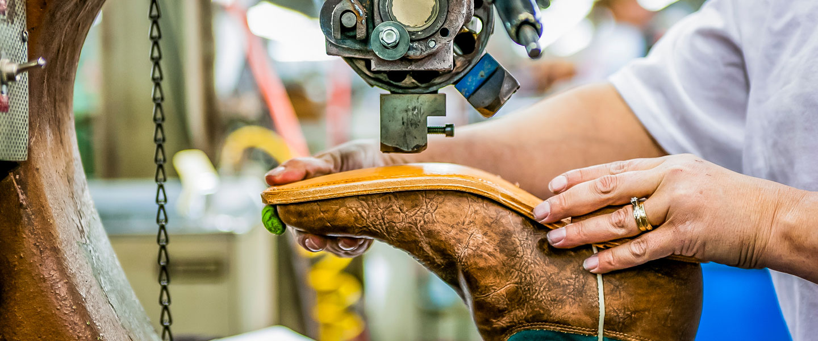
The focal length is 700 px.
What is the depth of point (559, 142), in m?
0.606
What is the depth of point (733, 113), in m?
0.592
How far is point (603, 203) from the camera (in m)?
0.436
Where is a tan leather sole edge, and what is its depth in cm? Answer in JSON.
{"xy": [414, 182], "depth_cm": 44.5}
